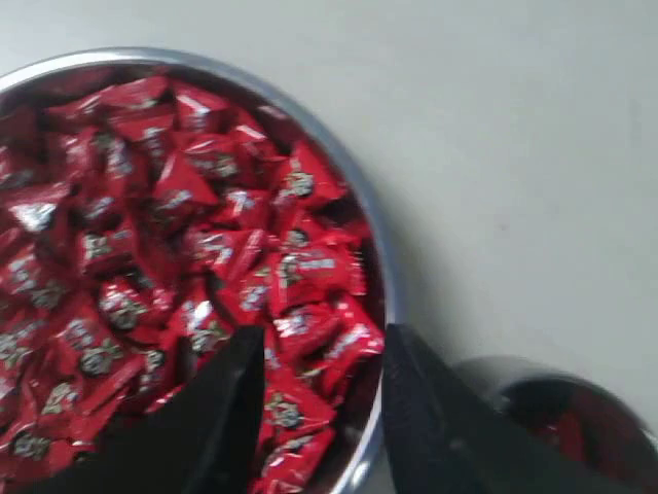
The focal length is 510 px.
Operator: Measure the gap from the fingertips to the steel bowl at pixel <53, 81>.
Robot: approx. 0.195 m
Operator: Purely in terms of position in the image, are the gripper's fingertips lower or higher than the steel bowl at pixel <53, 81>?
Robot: lower
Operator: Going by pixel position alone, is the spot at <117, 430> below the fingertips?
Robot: yes
